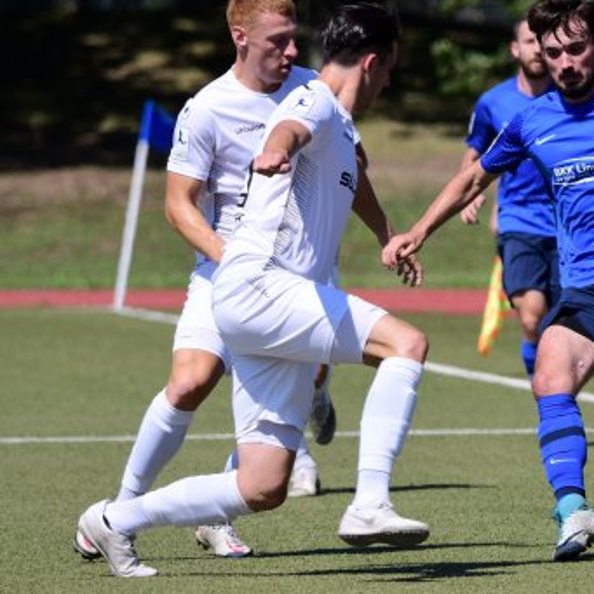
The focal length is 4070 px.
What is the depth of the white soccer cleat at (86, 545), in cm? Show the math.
Edges: (76, 529), (101, 557)
True size ~ 13.8 cm
Size in pixels = sqrt((101 - 76)**2 + (557 - 529)**2) = 38 px
Depth = focal length * true size / size in pixels = 4070 * 13.8 / 38 = 1478.1 cm
